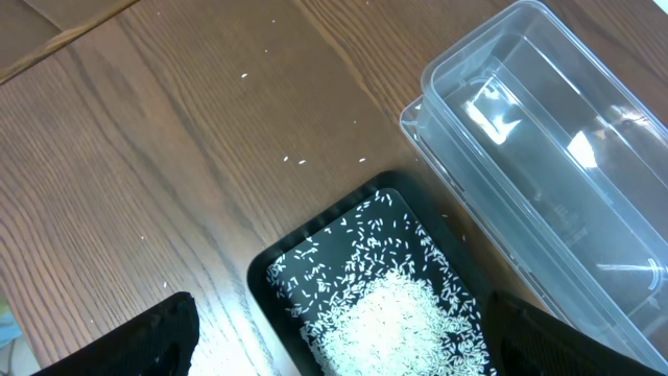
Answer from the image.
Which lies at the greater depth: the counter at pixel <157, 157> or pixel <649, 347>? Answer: The counter at pixel <157, 157>.
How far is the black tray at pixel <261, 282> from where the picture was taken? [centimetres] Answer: 35.2 centimetres.
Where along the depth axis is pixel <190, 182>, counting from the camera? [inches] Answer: 14.9 inches.
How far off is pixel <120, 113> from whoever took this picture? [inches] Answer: 15.6 inches.
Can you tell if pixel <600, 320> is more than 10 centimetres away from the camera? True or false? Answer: True.
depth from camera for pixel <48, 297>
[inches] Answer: 14.1 inches.
